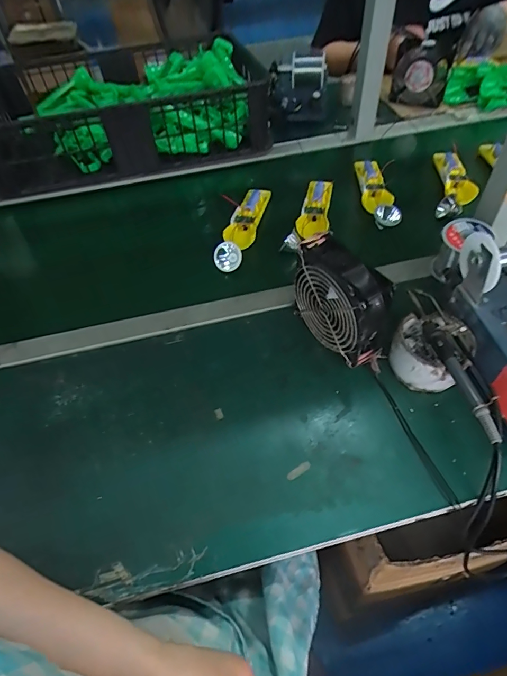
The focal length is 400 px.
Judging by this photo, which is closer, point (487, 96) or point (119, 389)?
point (119, 389)

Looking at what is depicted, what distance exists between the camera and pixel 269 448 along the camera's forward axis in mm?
435

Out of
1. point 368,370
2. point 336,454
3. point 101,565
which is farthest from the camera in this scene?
point 368,370

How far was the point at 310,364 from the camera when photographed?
19.82 inches

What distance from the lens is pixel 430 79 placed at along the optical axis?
0.901m

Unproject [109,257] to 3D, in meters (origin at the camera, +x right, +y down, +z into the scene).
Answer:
(-0.300, -0.167, 0.837)

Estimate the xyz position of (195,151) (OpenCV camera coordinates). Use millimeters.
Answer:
(-123, -397, 852)

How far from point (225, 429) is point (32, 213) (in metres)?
0.654

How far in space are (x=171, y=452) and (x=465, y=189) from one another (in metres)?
0.670

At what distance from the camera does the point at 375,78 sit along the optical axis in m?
0.775

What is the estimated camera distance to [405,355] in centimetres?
45.6

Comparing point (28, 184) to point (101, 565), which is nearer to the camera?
point (101, 565)

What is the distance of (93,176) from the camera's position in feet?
2.732

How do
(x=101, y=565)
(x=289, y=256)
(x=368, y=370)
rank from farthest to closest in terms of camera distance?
1. (x=289, y=256)
2. (x=368, y=370)
3. (x=101, y=565)

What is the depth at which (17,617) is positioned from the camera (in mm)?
264

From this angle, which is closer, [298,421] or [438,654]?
[298,421]

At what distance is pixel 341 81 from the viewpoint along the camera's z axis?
1.002m

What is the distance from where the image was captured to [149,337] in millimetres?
546

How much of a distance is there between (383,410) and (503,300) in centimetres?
18.6

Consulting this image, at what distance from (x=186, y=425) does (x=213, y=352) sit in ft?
0.351

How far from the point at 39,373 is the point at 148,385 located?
147mm

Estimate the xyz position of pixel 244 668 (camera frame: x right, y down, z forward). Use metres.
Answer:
(-0.007, 0.239, 0.290)

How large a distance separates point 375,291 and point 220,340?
21.1cm
